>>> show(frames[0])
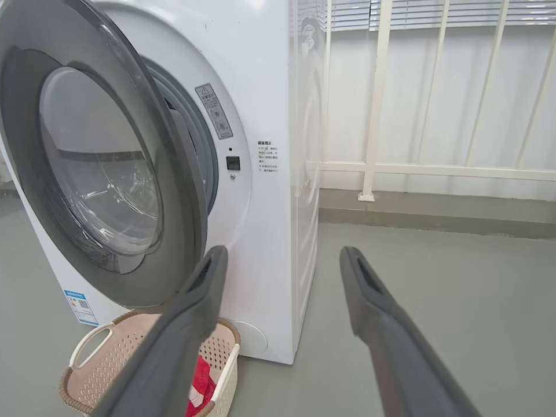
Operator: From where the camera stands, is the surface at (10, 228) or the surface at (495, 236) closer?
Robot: surface at (495, 236)
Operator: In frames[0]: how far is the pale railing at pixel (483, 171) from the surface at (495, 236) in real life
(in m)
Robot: 0.29
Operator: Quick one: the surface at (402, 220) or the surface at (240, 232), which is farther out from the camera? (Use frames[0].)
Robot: surface at (402, 220)
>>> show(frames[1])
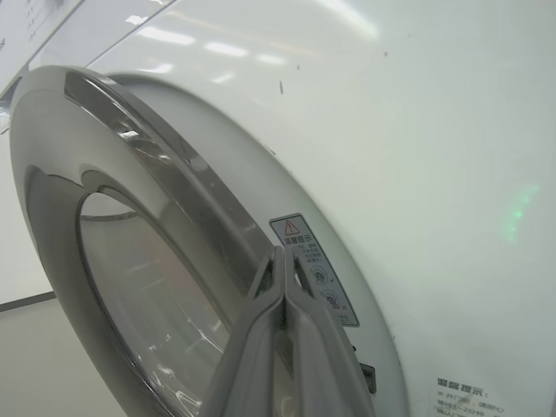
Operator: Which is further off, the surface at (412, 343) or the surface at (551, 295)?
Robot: surface at (412, 343)
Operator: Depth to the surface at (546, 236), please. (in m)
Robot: 0.11
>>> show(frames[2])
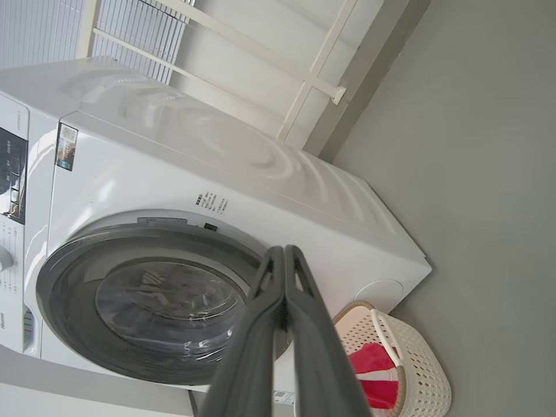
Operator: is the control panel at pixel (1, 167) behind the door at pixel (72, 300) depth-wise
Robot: No
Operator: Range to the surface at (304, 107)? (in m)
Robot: 1.45
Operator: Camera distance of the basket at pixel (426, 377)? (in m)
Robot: 0.44
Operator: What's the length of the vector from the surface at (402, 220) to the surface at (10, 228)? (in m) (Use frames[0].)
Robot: 1.95
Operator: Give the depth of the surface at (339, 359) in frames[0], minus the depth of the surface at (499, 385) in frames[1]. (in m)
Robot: 0.49
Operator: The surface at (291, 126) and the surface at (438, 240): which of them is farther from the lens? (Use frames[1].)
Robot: surface at (291, 126)
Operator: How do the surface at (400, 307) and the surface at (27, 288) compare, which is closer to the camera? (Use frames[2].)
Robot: surface at (27, 288)
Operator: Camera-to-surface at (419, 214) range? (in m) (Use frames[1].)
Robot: 0.15
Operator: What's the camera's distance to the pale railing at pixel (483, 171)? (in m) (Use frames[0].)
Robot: 1.25
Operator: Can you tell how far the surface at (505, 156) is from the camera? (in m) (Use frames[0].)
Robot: 1.24
